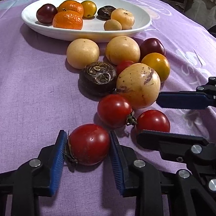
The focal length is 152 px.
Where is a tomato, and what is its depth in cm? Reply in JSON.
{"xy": [89, 144], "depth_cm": 9.8}
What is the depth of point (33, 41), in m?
0.235
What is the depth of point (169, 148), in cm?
8.9
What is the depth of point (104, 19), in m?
0.289
